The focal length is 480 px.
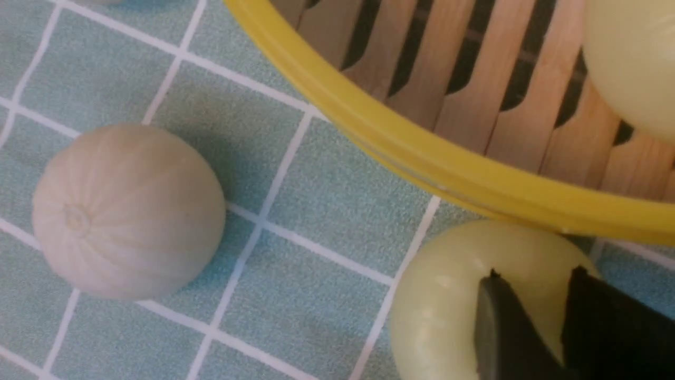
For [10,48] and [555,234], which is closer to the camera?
[555,234]

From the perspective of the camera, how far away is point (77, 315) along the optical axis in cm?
16.5

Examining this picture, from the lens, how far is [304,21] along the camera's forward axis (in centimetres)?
12.4

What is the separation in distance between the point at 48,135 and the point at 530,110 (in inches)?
6.11

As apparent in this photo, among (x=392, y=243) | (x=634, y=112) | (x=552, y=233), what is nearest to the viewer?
(x=634, y=112)

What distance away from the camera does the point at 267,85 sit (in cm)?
15.3

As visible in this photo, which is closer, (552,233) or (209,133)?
(552,233)

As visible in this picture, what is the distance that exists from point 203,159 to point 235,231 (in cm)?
2.7

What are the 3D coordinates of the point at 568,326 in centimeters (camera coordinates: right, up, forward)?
(5.0, -2.9, 10.8)

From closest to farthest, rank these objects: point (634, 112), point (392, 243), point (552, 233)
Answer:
point (634, 112) → point (552, 233) → point (392, 243)

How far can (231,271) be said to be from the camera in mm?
156

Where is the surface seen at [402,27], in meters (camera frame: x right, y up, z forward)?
(0.014, 0.044, 0.122)

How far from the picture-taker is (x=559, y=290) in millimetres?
114

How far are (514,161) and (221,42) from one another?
0.099m

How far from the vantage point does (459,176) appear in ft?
0.275

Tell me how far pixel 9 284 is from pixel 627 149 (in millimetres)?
198

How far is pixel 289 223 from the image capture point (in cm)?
15.4

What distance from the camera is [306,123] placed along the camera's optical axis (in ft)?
0.503

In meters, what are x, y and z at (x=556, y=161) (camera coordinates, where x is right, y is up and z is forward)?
(0.051, 0.009, 0.117)

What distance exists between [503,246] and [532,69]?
45mm

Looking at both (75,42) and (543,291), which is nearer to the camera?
(543,291)

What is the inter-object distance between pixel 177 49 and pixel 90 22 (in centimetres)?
3.3

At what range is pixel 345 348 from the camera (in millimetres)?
151
